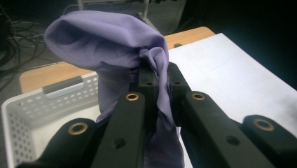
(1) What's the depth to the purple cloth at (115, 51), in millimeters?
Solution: Approx. 110 mm
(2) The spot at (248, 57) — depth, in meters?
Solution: Approx. 0.644 m
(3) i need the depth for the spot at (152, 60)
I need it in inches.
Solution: Approx. 4.0 in
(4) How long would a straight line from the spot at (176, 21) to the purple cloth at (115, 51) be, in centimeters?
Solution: Approx. 221.0 cm
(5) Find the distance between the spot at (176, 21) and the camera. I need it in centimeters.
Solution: Approx. 210.8 cm
